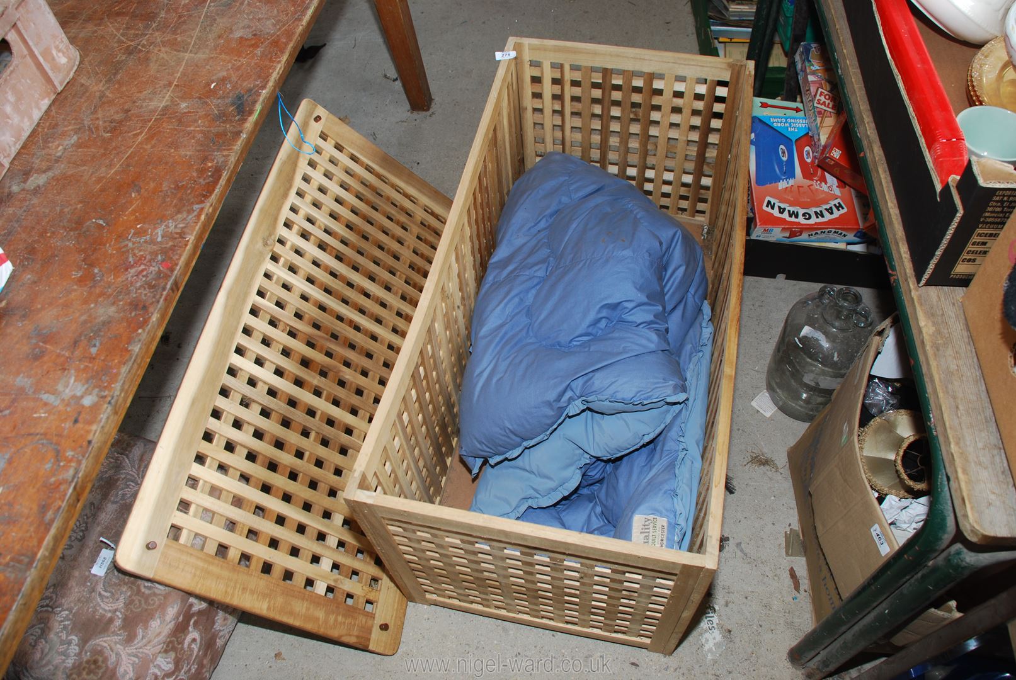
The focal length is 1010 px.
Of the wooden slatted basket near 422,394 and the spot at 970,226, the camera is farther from the wooden slatted basket near 422,394.
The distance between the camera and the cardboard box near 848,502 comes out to 139cm.
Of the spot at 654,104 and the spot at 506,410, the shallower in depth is the spot at 506,410.
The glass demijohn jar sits 167cm from the camera.
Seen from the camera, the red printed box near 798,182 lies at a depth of 176cm.
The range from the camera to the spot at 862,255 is 176cm.
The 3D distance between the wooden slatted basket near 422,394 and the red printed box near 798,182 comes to 80cm.
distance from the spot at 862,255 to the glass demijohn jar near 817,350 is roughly 22cm
